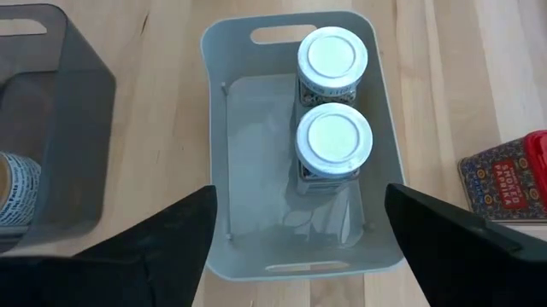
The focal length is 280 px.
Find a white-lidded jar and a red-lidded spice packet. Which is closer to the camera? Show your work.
White-lidded jar: at (333, 54), depth ≈ 17.7 cm
Red-lidded spice packet: at (504, 173), depth ≈ 21.4 cm
Compare the depths: 17.7 < 21.4
Closer to the camera: white-lidded jar
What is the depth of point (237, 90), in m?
0.29
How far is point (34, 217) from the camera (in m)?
0.18
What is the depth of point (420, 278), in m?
0.09
